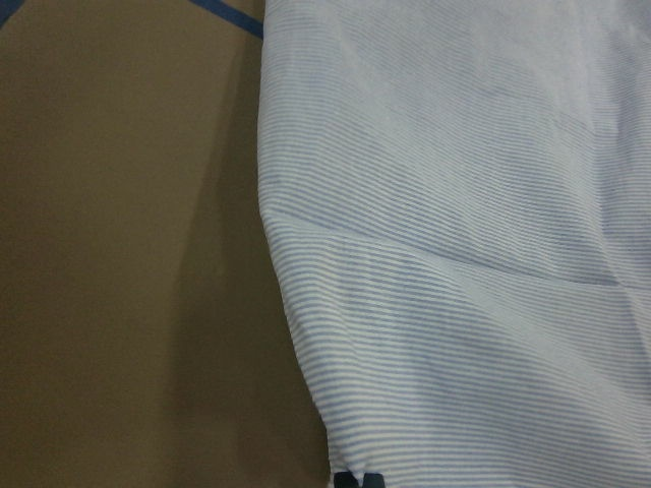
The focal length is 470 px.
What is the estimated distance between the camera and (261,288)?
214 mm

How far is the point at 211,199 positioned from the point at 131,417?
98 millimetres

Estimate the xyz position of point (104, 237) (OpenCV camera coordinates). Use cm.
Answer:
(-9.4, -0.4, 20.1)

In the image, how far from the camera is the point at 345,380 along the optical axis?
0.161 metres

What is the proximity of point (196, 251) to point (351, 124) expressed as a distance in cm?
9.2

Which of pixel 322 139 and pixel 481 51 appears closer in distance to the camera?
pixel 322 139

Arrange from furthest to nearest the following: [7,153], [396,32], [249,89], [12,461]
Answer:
[396,32] > [249,89] > [7,153] > [12,461]

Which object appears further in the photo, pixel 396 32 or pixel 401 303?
pixel 396 32

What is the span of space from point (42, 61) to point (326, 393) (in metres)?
0.194

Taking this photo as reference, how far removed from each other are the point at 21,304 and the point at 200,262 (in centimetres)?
7.0

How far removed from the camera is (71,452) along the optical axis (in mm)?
175

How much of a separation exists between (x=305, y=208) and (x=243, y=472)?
109mm

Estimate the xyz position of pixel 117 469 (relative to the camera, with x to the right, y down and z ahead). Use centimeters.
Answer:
(-7.8, 8.4, 17.7)

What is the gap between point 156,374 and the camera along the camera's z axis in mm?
191

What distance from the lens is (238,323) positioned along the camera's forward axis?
0.679ft

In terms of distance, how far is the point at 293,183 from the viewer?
0.198m

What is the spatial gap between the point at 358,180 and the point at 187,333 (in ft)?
0.323

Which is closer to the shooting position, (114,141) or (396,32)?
(114,141)

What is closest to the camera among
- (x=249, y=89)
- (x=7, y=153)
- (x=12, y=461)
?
(x=12, y=461)

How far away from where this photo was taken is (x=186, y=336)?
19.9 cm

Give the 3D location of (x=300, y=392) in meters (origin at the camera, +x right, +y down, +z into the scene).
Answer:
(-0.011, 0.064, 0.206)

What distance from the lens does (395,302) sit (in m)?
0.191

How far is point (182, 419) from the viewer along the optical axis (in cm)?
18.9
